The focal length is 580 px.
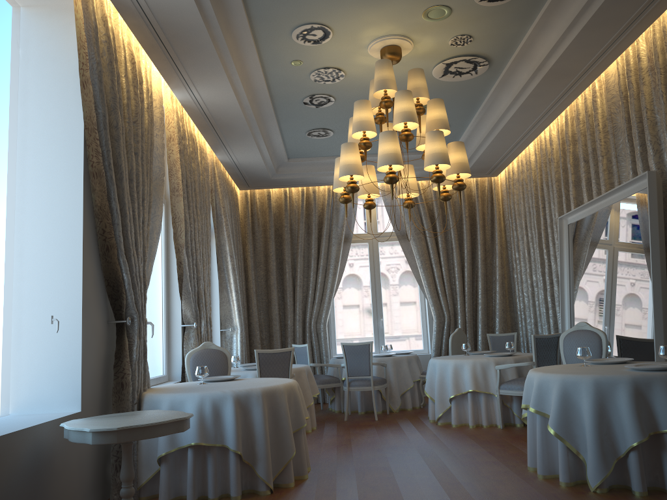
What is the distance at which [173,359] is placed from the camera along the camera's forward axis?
23.5 ft

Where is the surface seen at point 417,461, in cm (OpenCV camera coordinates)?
(80, 201, 549)

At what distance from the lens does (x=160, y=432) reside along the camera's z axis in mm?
3566

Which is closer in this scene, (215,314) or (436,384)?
(436,384)

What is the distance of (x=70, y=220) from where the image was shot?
178 inches

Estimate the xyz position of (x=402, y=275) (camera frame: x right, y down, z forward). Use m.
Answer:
(2.13, 0.77, 17.75)

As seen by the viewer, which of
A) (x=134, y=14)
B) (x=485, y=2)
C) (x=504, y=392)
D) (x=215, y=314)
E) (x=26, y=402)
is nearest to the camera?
(x=26, y=402)

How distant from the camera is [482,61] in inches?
265

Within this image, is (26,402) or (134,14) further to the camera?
(134,14)

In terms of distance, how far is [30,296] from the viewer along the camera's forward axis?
175 inches

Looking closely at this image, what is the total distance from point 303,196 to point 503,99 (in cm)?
450

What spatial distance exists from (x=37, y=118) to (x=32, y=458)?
2.63 metres

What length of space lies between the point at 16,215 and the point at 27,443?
1852 millimetres

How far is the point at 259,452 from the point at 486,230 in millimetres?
7698

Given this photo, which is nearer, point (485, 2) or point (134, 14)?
point (134, 14)

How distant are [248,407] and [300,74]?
4.03m

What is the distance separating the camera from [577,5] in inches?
215

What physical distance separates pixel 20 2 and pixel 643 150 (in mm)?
6078

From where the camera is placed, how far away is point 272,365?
666 cm

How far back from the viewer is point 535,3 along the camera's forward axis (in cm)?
563

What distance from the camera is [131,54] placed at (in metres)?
5.53

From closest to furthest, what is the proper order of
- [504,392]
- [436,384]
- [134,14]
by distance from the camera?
1. [134,14]
2. [504,392]
3. [436,384]

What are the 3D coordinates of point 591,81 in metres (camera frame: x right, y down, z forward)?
(3.07, -2.02, 6.89)
